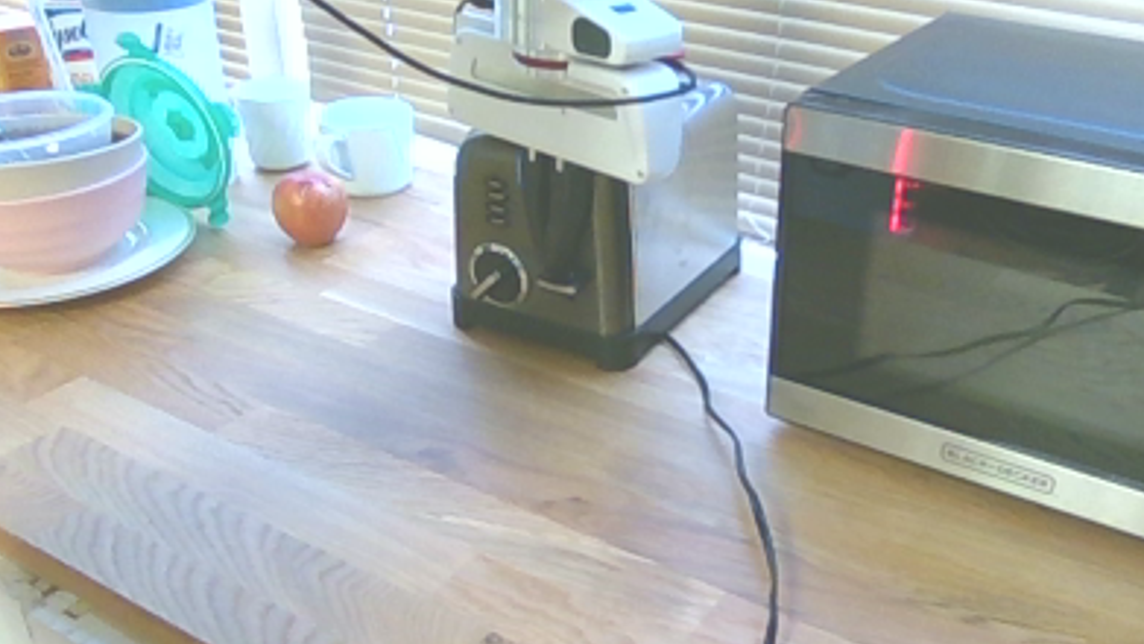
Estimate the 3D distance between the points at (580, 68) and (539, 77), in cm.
5.6
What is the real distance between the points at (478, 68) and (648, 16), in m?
0.154
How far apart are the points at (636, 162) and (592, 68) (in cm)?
6.6
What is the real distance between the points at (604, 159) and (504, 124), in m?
0.096
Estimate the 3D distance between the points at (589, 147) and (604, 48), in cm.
7.9
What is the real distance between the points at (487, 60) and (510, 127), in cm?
5.0
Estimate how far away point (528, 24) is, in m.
0.747
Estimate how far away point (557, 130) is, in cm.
79.8
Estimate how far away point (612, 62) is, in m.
0.736
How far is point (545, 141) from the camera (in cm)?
81.0
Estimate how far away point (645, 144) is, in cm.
74.7
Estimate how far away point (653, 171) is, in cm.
75.6
